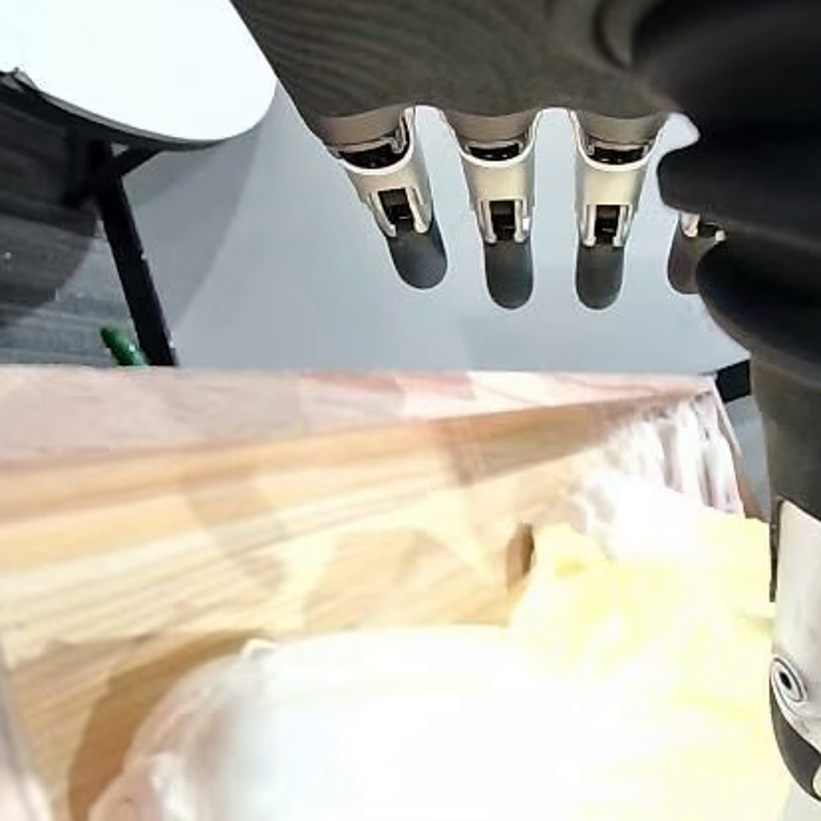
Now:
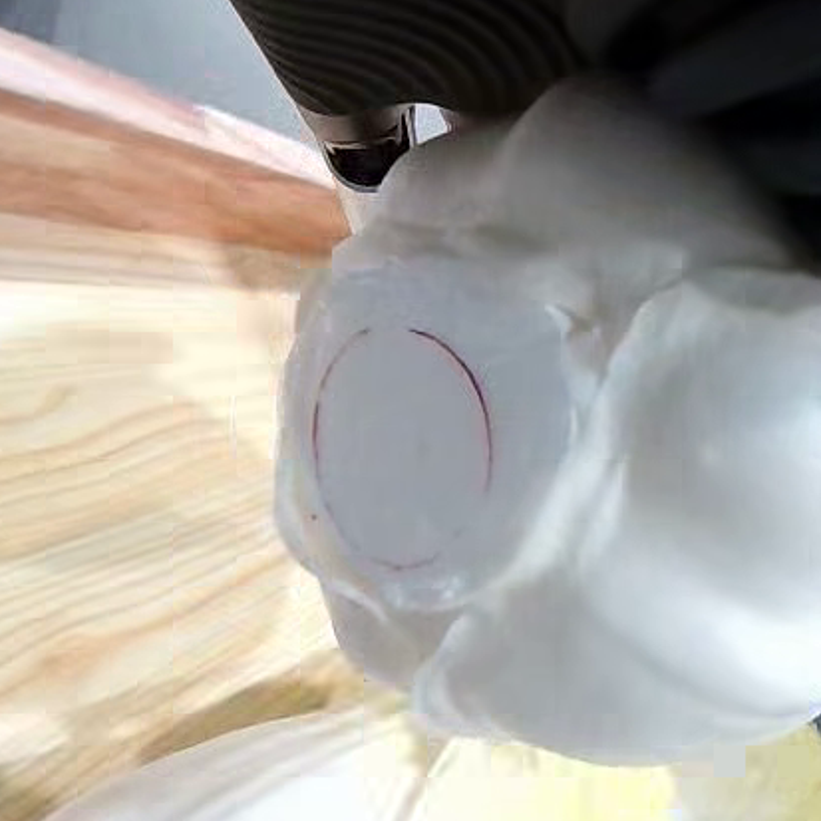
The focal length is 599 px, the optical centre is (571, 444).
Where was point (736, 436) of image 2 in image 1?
out of view
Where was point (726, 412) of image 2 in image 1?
out of view
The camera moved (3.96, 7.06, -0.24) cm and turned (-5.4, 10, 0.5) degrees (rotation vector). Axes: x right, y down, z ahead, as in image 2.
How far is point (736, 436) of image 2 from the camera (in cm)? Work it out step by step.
Match in image 1: out of view, so can't triangulate
Estimated depth ≈ 6.5 cm
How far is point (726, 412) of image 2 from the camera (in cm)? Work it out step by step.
Match in image 1: out of view, so can't triangulate
Estimated depth ≈ 6.5 cm
